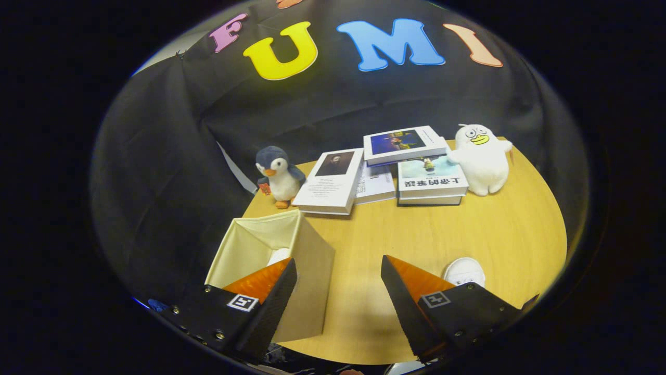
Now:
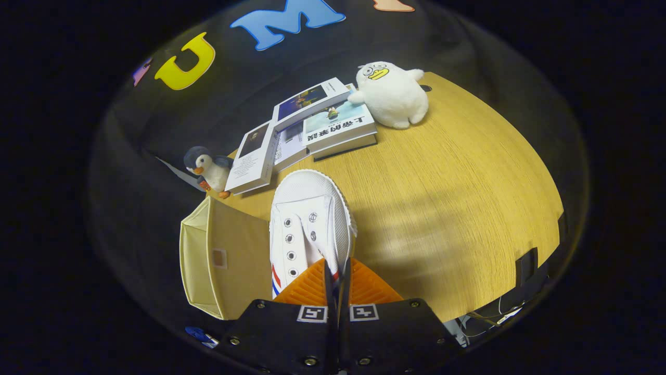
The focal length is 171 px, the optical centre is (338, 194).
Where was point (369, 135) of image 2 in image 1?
[457, 196]
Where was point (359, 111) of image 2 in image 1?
[454, 170]
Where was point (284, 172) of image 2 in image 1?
[362, 207]
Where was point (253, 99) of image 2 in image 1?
[340, 120]
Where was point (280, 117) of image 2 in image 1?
[374, 152]
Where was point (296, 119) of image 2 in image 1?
[391, 159]
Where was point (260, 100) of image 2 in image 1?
[343, 120]
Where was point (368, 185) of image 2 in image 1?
[446, 241]
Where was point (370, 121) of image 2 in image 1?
[465, 184]
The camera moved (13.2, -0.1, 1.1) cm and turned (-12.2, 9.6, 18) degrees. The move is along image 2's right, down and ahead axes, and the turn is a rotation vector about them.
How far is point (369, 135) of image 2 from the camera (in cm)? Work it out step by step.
Match in image 1: (457, 196)
Lens distortion: too large to triangulate
Estimated depth ≈ 34.2 cm
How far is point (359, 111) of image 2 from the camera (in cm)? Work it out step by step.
Match in image 1: (454, 170)
Lens distortion: too large to triangulate
Estimated depth ≈ 34.3 cm
